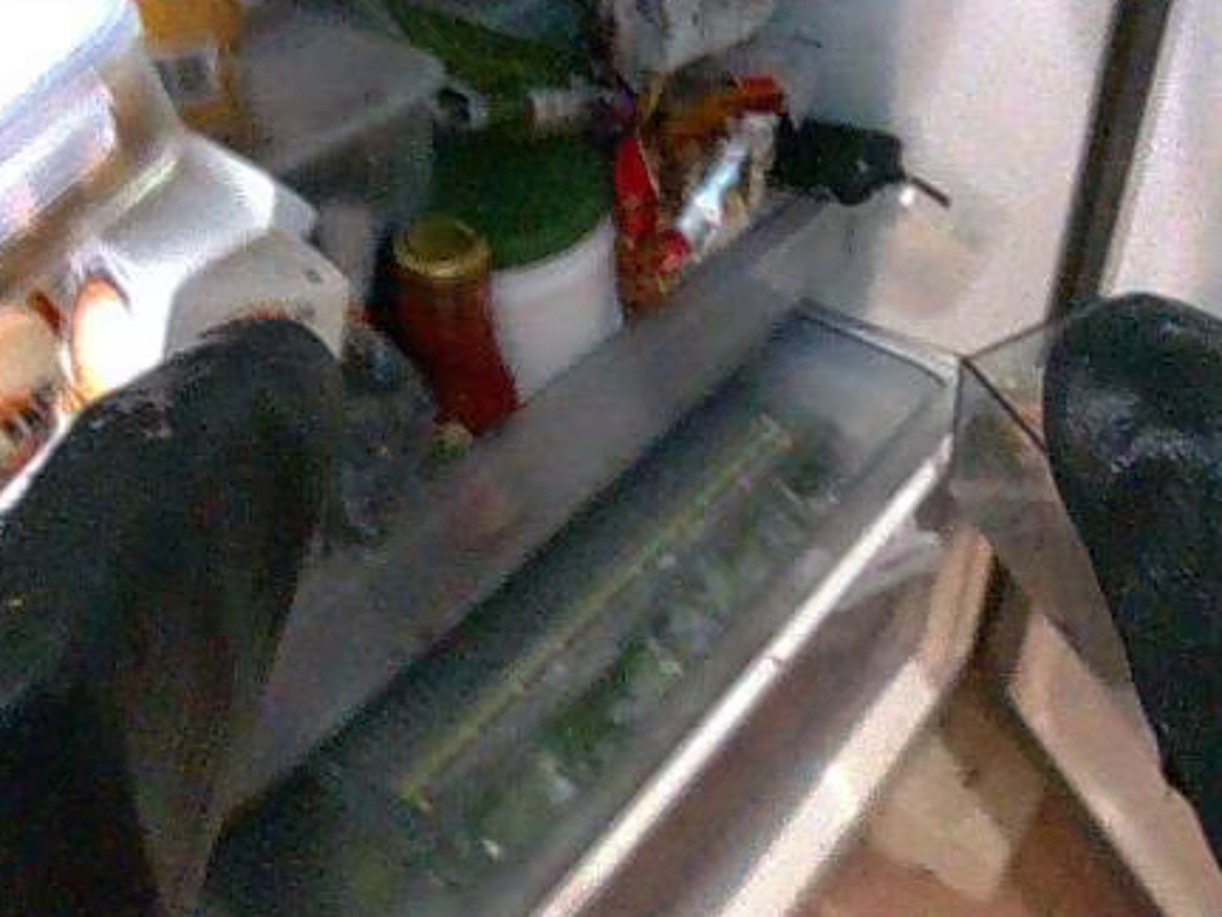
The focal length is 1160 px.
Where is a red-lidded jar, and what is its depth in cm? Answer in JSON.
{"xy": [448, 307], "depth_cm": 47.2}
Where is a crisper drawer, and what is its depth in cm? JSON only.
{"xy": [615, 635], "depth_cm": 56.0}
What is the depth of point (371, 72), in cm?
48.6
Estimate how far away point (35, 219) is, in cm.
34.7
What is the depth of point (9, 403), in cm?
41.0
